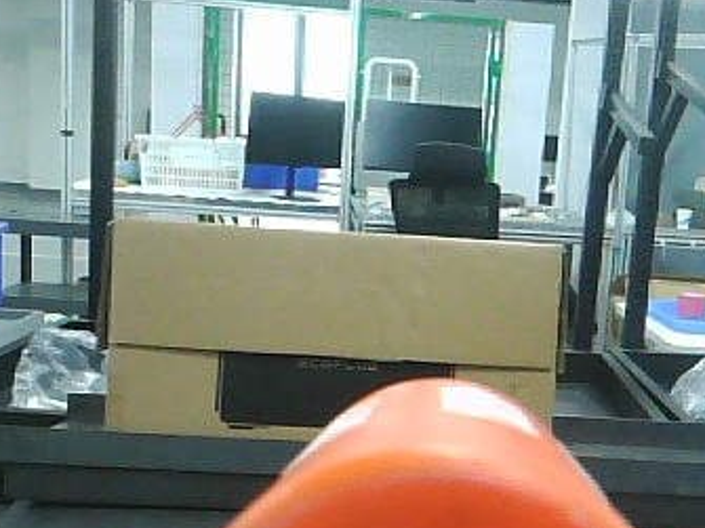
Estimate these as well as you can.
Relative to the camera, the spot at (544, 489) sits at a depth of 81 millimeters.
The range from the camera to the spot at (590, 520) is 80 millimeters.
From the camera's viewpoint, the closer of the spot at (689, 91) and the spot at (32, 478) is the spot at (32, 478).
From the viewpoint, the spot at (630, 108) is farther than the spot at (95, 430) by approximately 814 millimeters.
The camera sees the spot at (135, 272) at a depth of 1019 millimeters.
